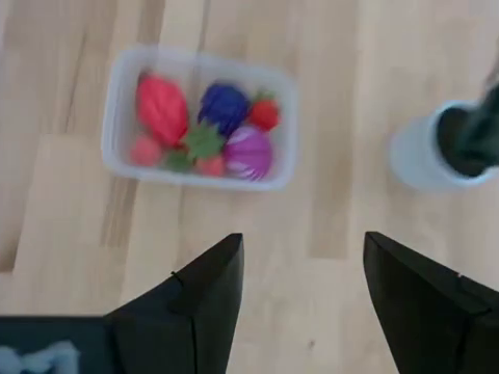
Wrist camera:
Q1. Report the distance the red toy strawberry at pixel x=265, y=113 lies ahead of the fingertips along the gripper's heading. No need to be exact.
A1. Looks like 23 cm.

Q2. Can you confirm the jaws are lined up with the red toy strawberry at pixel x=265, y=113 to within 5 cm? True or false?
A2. true

